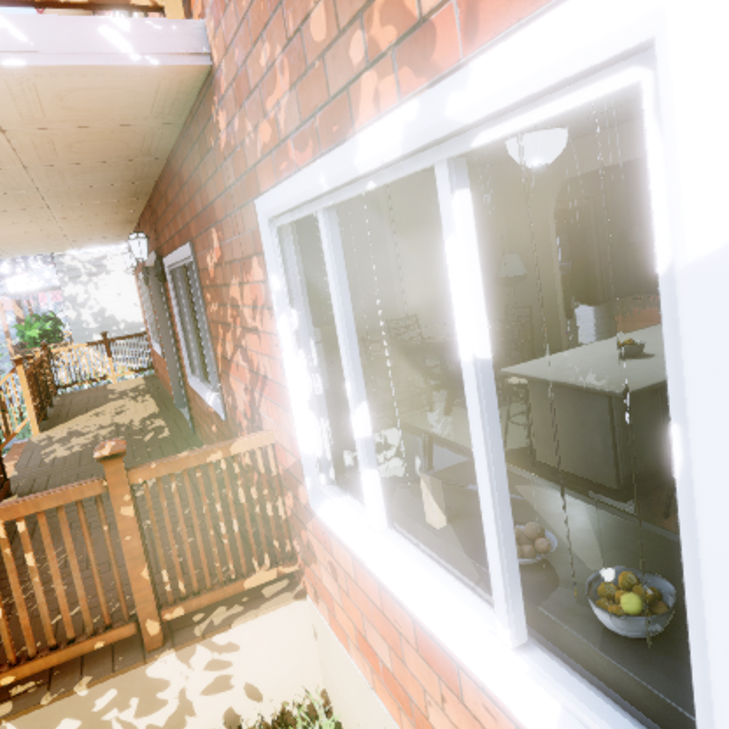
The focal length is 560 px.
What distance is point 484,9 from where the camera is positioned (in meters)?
0.94

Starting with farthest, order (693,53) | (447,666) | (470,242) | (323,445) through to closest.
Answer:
1. (323,445)
2. (447,666)
3. (470,242)
4. (693,53)

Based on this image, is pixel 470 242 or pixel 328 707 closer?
pixel 470 242

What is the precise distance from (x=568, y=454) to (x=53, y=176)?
176 inches

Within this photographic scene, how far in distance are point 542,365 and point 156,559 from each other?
9.96 ft

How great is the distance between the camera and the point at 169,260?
18.1 feet

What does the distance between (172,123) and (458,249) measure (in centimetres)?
298

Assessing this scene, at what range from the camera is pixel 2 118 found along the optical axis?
291 cm

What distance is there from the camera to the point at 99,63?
2.41 meters

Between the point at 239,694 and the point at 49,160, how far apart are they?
3.66 metres

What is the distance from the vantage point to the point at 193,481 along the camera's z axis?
5289 mm

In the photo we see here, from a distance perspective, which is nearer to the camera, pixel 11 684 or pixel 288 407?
pixel 288 407

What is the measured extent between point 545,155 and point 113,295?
17.9 m

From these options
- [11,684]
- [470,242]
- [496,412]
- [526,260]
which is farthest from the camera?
[526,260]

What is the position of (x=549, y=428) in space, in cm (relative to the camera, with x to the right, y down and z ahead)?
(131, 44, 398)

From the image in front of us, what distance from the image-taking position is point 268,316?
2.67m

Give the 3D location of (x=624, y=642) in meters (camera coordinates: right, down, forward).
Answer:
(0.58, 0.62, 1.29)

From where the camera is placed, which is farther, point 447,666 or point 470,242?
point 447,666

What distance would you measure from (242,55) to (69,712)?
3073 mm

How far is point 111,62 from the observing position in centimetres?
243

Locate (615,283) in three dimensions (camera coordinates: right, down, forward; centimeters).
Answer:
(551, -181, 1211)

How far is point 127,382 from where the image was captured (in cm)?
1158

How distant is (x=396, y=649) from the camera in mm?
2070
